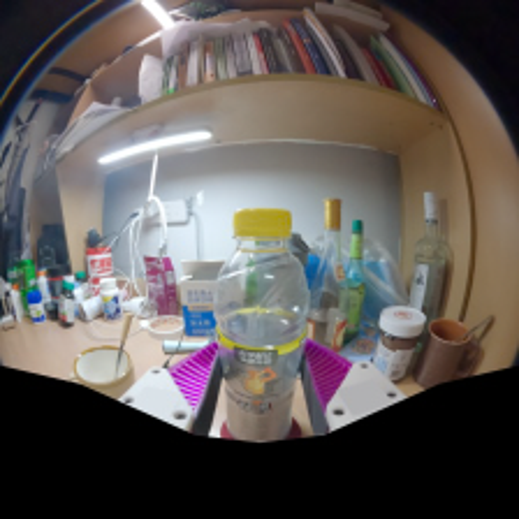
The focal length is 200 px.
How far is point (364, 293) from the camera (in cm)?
35.9
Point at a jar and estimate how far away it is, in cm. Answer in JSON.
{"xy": [401, 327], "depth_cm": 21.6}
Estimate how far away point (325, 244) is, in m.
0.315
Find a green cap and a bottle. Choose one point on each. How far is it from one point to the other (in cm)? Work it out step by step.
Green cap: at (357, 223), depth ≈ 35.3 cm
Bottle: at (262, 297), depth ≈ 9.2 cm
Offset in the image plane ≈ 20.4 cm
Depth offset = 35.3 - 9.2 = 26.1 cm
Distance = sqrt(offset in the image plane^2 + depth offset^2) = sqrt(20.4^2 + 26.1^2) = 33.1 cm
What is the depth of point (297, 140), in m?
0.451
